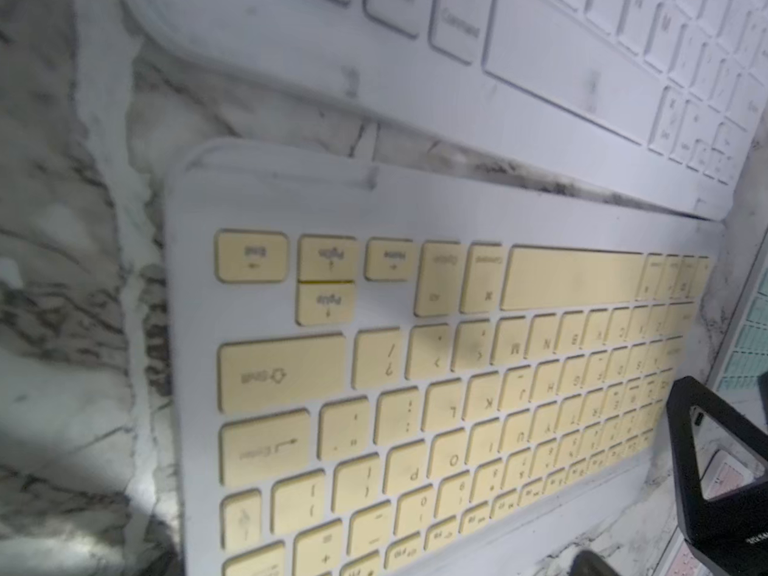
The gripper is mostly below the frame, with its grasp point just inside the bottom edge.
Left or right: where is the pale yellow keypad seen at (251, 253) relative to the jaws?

left

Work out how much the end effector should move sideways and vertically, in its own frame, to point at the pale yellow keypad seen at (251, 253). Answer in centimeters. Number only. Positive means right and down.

[-2.4, -6.6]

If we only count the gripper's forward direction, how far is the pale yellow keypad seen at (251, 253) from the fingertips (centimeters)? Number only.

1.6

